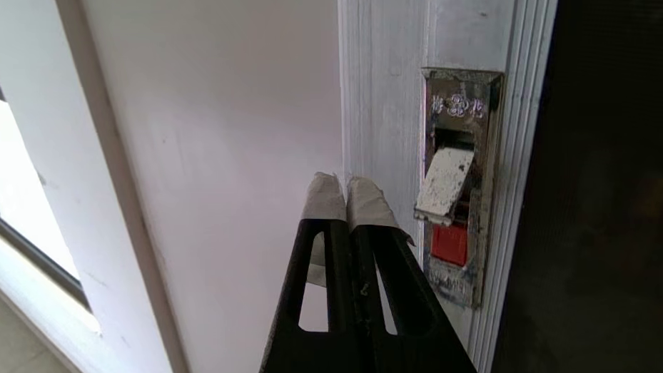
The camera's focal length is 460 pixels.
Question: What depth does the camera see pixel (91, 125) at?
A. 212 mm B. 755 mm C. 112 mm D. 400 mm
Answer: B

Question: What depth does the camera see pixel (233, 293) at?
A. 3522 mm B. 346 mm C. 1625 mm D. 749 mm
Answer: D

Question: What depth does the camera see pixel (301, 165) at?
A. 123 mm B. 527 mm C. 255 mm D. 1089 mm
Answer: B

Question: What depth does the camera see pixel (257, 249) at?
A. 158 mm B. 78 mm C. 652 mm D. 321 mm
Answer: C

